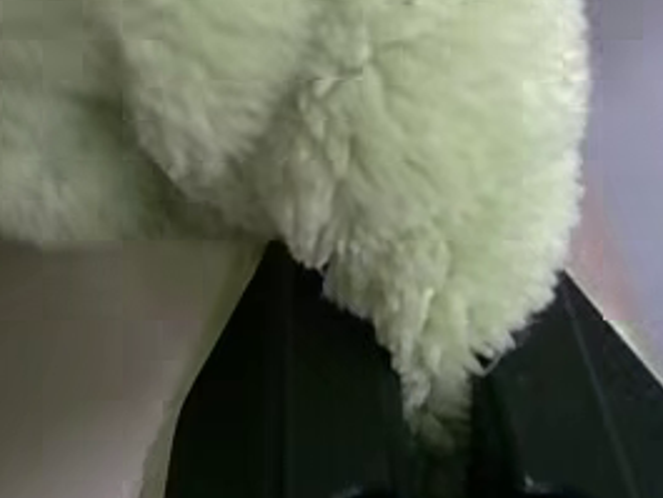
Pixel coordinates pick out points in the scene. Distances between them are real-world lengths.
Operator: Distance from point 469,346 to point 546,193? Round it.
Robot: ~1 cm
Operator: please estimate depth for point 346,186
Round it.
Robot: ~7 cm
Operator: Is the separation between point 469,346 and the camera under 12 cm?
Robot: yes
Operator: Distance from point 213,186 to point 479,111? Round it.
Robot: ~2 cm
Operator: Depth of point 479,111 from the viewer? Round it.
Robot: ~7 cm
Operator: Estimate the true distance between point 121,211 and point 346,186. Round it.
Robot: ~2 cm
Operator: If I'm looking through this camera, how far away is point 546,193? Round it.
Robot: ~7 cm
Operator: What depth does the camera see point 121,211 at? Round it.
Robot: ~8 cm
